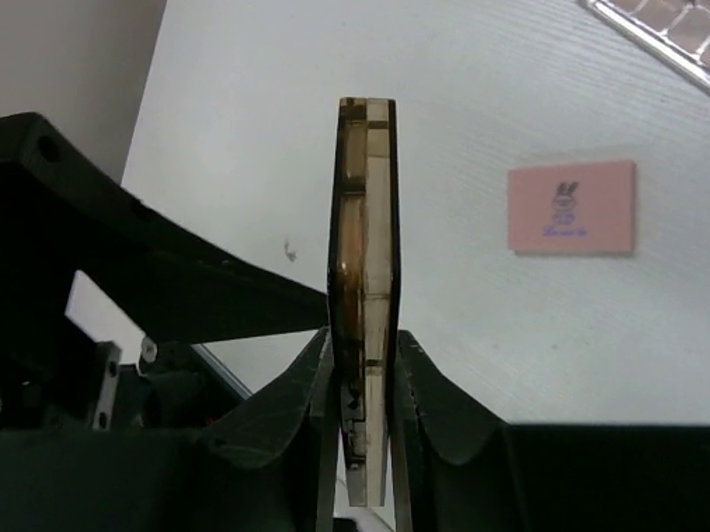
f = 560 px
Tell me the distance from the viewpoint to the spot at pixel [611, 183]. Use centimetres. 31.0 centimetres
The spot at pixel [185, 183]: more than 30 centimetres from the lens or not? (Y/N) Y
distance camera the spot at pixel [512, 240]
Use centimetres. 34.8 centimetres
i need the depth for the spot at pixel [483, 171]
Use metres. 0.367 metres
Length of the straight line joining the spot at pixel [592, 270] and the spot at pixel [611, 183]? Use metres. 0.052 metres
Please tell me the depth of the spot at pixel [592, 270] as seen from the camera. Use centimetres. 32.6 centimetres
